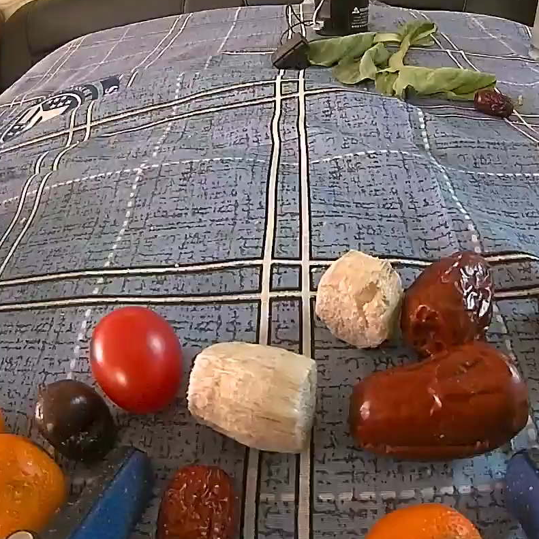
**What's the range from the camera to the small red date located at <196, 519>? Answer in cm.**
Roughly 8.8 cm from the viewpoint.

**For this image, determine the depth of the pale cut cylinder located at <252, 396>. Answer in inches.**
Close to 3.9 in.

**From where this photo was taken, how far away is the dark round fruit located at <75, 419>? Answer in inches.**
That's 3.9 in.

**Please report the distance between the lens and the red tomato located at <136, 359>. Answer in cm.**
I'd estimate 10.5 cm.

